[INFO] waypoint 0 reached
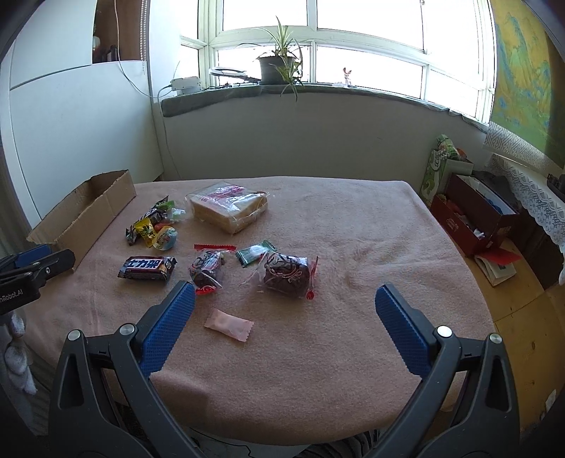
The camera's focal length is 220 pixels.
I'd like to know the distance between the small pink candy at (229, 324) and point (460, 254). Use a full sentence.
Point (460, 254) lies at a distance from the small pink candy at (229, 324) of about 30.5 cm.
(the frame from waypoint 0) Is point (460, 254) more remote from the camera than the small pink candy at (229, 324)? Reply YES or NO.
YES
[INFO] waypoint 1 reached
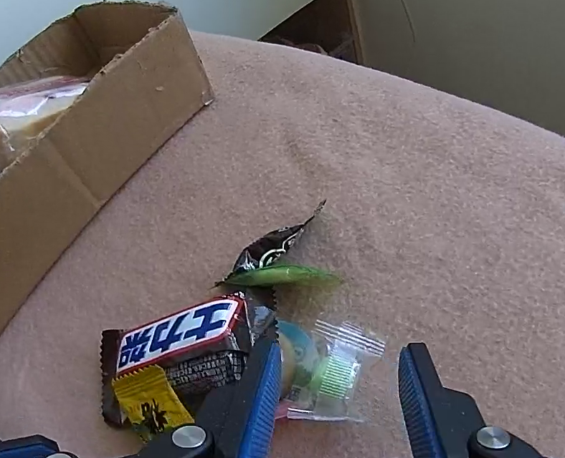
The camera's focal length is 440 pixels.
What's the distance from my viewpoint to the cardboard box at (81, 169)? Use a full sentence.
The estimated depth of the cardboard box at (81, 169) from the camera is 21.0 cm.
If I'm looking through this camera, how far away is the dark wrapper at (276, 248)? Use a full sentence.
The estimated depth of the dark wrapper at (276, 248) from the camera is 16.3 cm.
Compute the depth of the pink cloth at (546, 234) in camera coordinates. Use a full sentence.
The photo places the pink cloth at (546, 234) at a depth of 15.2 cm.
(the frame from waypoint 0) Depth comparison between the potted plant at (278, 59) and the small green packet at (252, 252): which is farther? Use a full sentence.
Comparing the potted plant at (278, 59) with the small green packet at (252, 252), the object at greater depth is the potted plant.
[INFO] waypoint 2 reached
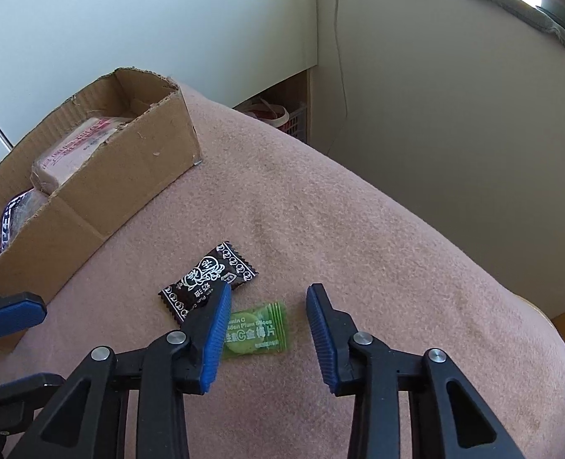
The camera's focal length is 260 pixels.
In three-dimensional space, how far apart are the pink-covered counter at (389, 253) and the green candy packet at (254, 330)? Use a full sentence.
A straight line from the pink-covered counter at (389, 253) to the green candy packet at (254, 330) would be 8.5 cm long.
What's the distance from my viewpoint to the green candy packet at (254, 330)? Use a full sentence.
The photo places the green candy packet at (254, 330) at a depth of 11.7 cm.
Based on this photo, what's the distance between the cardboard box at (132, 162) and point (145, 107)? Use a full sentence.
Between the cardboard box at (132, 162) and point (145, 107), the distance is 11.9 cm.
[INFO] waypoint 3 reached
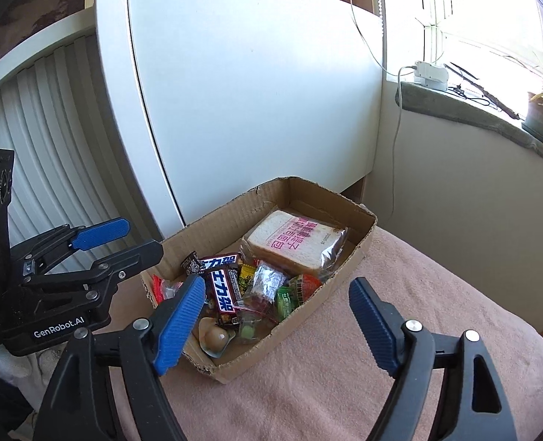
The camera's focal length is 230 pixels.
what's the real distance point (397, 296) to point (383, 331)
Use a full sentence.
Measured point to point, point (397, 296) and point (383, 331) are 20.7 cm apart.
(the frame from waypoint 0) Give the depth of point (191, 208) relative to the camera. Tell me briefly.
The camera is separated from point (191, 208) by 33.6 cm.
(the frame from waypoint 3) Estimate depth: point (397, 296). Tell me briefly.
The distance from the camera to point (397, 296) is 23.4 cm.
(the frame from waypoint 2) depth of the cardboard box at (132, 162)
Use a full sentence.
The photo places the cardboard box at (132, 162) at a depth of 13.5 cm.
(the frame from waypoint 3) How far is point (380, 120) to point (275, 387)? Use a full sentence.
The real-world distance between point (380, 120) and point (275, 387) is approximately 70.3 cm.
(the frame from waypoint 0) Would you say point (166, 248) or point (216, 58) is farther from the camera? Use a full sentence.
When point (166, 248) and point (216, 58) are compared by camera distance, the farther is point (216, 58).
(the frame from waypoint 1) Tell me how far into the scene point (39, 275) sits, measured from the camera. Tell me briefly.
Point (39, 275) lies at roughly 21.2 cm from the camera.
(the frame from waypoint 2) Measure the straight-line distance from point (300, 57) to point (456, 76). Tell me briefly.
Between point (300, 57) and point (456, 76), the distance is 34.1 cm.
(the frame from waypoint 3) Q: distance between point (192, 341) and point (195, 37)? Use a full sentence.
The segment joining point (192, 341) and point (195, 37) has a length of 36.4 cm.
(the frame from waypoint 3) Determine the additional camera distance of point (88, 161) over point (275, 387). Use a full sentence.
From the camera, point (88, 161) is more distant than point (275, 387) by 12.2 cm.
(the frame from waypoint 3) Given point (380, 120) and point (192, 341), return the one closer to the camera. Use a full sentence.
Between point (380, 120) and point (192, 341), the lens is nearest to point (192, 341).
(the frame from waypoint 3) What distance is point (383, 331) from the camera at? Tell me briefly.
The range from the camera to point (383, 331) is 6.7 cm.
